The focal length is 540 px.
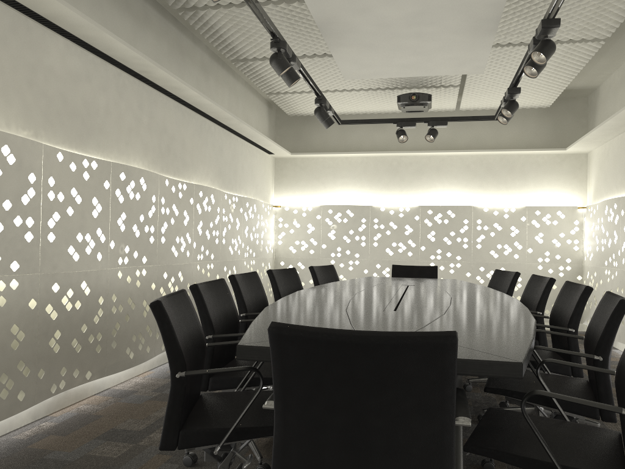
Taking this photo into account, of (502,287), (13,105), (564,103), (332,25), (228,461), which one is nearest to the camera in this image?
(228,461)

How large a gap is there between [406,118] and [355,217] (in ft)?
6.03

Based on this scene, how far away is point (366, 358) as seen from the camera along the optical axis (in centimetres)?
115

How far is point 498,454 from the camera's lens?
145cm

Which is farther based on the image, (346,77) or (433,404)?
(346,77)

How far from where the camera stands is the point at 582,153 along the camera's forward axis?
6170mm

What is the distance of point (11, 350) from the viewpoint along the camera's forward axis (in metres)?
2.53

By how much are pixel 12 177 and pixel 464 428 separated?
2.53 metres

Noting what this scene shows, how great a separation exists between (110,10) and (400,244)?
4259mm

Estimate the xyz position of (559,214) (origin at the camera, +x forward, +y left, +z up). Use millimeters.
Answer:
(6213, -2841, 235)

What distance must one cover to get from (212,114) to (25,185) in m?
2.24

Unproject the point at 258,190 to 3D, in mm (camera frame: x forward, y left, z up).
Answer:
(6311, 630, 516)

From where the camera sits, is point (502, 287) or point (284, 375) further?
point (502, 287)

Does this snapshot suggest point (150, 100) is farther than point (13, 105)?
Yes

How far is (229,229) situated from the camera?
17.2 feet

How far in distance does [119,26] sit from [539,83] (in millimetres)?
3781

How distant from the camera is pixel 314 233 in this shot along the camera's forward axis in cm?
667

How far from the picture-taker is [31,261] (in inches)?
104

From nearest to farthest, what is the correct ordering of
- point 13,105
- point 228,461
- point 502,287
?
point 228,461, point 13,105, point 502,287

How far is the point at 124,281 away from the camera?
348 cm

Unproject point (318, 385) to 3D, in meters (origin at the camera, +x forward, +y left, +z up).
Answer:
(1.20, -0.01, -0.34)

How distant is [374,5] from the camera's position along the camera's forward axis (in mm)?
2761

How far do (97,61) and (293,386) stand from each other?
8.97 ft
